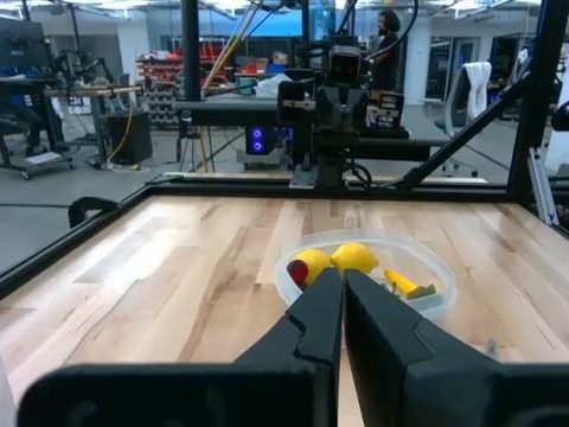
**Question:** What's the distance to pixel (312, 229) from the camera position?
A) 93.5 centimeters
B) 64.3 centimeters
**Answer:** B

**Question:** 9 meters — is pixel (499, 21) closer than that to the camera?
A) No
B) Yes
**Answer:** B

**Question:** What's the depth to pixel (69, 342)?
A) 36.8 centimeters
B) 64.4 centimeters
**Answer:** A

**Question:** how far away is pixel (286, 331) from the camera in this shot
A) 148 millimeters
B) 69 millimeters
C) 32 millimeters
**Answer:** B

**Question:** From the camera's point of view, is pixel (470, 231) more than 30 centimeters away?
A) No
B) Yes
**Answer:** B

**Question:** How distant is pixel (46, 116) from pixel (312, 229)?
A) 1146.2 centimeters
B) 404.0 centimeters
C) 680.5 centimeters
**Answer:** B

